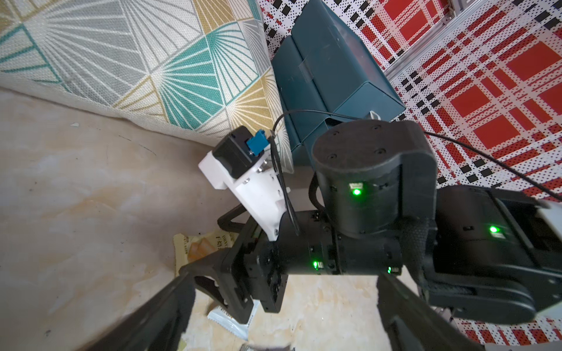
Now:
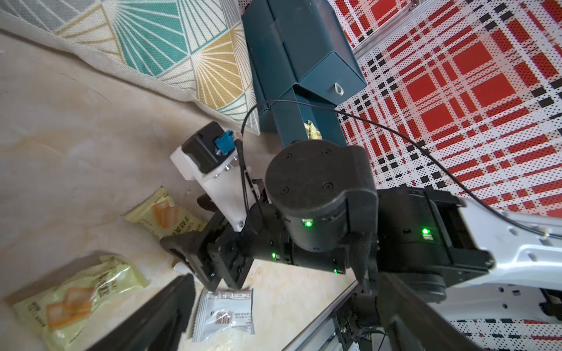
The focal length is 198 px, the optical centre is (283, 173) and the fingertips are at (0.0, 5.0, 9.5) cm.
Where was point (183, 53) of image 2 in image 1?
[219, 106]
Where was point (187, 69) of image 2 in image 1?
[223, 120]
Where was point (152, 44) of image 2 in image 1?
[192, 102]
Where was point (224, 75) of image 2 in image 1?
[256, 120]
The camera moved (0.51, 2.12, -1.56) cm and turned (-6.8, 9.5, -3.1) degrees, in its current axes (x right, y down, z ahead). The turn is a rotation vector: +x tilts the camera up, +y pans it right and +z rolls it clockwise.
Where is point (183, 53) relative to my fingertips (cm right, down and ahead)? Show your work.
Match in image 1: (219, 106)
Lens distortion: small, but non-square pixels can throw off triangulation
Depth: about 23.0 cm
Right of the camera: about -11.7 cm
Down from the camera: about -13.0 cm
From the fingertips = (right, down, depth) - fingertips = (-11.7, -13.0, 23.0) - (0.0, 5.0, 9.5) = (-11.7, -18.0, 13.5) cm
If I closed now, would that point be between the fingertips? no
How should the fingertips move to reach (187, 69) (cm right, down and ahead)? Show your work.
Match in image 1: (223, 120)
Lens distortion: small, but non-square pixels can throw off triangulation
Depth: about 23.7 cm
Right of the camera: about -11.5 cm
Down from the camera: about -11.7 cm
From the fingertips = (right, down, depth) - fingertips = (-11.5, -11.7, 23.7) - (0.0, 5.0, 9.5) = (-11.5, -16.7, 14.2) cm
If I closed now, would that point be between the fingertips? no
